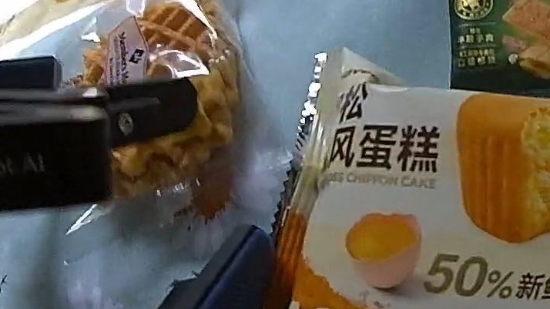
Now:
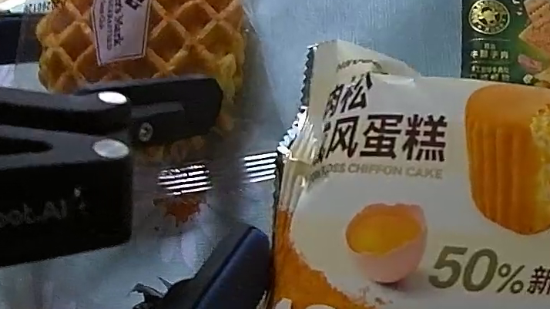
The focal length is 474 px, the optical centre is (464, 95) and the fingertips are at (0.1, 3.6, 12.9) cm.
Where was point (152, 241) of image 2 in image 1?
[186, 240]
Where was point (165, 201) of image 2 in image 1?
[194, 204]
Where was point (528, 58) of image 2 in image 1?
[513, 38]
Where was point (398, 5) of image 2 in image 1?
out of view
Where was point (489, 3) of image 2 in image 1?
out of view
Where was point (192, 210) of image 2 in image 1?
[218, 209]
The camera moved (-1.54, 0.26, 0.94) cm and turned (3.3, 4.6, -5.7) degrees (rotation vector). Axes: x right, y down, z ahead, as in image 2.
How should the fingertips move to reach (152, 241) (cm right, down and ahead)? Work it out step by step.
Same point in image 1: (186, 240)
Lens distortion: too large to triangulate
Depth by eye ≈ 12.3 cm
Right of the camera ≈ -10.1 cm
Down from the camera ≈ 4.7 cm
From the fingertips = (right, down, depth) - fingertips = (-10.1, 4.7, 12.3) - (0.1, 3.6, 12.9) = (-10.2, 1.1, -0.6) cm
Would closing now pinch that exact spot? no
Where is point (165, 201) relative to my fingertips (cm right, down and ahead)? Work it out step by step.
Same point in image 1: (194, 204)
Lens distortion: too large to triangulate
Depth by eye ≈ 12.9 cm
Right of the camera ≈ -9.8 cm
Down from the camera ≈ 3.5 cm
From the fingertips = (right, down, depth) - fingertips = (-9.8, 3.5, 12.9) - (0.1, 3.6, 12.9) = (-9.9, -0.1, 0.0) cm
Would closing now pinch that exact spot? no
